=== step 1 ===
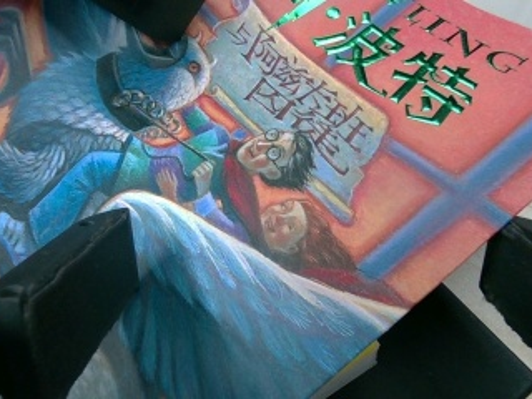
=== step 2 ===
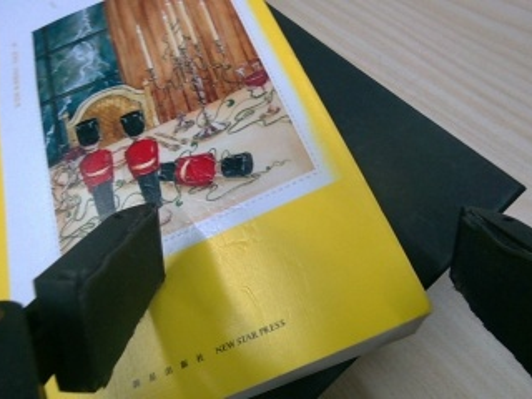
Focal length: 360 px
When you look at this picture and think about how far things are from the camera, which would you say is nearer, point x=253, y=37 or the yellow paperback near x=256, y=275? That's the yellow paperback near x=256, y=275.
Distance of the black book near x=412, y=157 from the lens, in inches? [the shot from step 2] Its depth is about 4.7 inches.
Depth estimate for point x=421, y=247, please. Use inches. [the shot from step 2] I'd say 4.2 inches.
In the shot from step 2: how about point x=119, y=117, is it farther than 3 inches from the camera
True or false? true
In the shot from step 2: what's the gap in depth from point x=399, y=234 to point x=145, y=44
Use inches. 0.9 inches more distance.
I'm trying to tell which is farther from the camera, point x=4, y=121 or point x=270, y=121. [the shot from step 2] Point x=4, y=121 sits farther back.
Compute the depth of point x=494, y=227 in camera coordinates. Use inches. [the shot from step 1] Approximately 2.8 inches.
